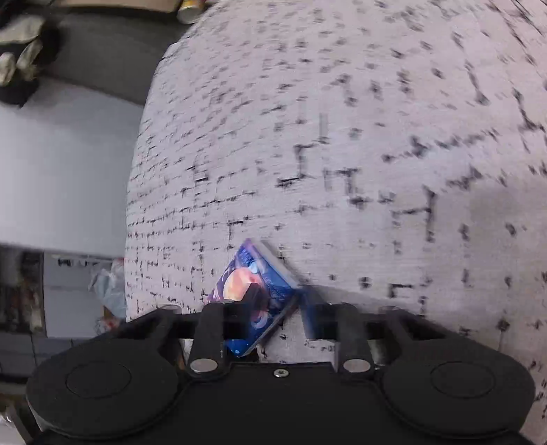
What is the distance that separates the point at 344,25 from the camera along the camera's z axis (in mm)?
150

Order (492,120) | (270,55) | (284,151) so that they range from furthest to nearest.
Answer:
1. (270,55)
2. (284,151)
3. (492,120)

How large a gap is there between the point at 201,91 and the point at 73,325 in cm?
249.7

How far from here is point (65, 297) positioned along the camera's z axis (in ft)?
5.61

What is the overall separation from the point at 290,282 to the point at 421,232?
71 mm

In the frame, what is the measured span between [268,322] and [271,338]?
0.136 ft

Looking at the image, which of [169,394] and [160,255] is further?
[160,255]

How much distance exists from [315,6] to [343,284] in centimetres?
23.2

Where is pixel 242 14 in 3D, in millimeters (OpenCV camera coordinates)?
(-43, -273, 261)

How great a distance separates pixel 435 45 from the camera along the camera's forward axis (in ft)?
0.33

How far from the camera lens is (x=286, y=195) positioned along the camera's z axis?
17.1 cm

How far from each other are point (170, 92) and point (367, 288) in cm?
41.8

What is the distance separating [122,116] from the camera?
48.67 inches

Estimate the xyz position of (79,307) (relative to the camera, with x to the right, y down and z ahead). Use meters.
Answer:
(-1.782, 0.762, 1.803)

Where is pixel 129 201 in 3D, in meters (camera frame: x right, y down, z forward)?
(-0.266, -0.040, 0.431)

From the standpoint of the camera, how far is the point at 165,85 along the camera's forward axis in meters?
0.40

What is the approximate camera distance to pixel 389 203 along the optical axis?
0.12 meters

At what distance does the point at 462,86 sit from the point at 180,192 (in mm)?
283

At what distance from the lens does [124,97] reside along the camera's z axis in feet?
4.05

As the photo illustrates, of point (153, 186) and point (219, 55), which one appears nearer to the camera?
point (219, 55)

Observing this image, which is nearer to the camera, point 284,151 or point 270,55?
point 284,151

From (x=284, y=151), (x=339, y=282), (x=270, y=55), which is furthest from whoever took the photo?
(x=270, y=55)

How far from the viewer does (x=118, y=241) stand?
1192 millimetres
